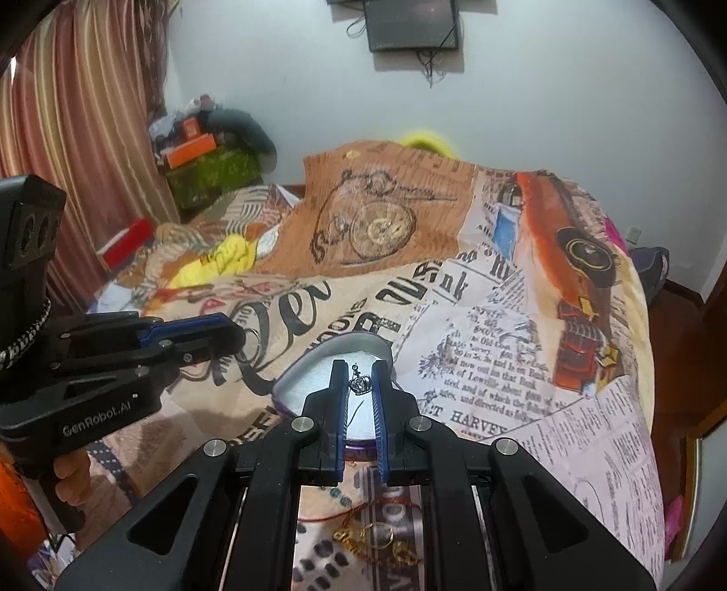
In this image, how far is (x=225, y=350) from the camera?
5.51 inches

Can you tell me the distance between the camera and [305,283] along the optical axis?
457 millimetres

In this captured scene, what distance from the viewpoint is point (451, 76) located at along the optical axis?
87.5 cm

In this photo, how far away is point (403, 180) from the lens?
21.04 inches

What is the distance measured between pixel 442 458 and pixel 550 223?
601 millimetres

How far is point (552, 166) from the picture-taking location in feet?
3.107

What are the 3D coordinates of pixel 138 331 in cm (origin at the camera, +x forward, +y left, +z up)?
(12.8, 12.6, -1.8)

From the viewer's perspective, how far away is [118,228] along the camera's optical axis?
122.4cm

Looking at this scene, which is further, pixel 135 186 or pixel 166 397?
pixel 135 186

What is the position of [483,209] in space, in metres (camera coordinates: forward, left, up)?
(0.463, -0.239, 0.170)

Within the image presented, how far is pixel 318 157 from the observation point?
0.606 m

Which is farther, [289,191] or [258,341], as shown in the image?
[289,191]

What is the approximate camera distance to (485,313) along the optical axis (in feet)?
0.853

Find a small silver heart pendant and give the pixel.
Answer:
(360, 385)

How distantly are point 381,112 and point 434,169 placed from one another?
791 mm

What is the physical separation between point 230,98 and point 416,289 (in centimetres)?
181.1

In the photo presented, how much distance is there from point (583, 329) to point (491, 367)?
0.148 m

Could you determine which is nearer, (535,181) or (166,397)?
(166,397)
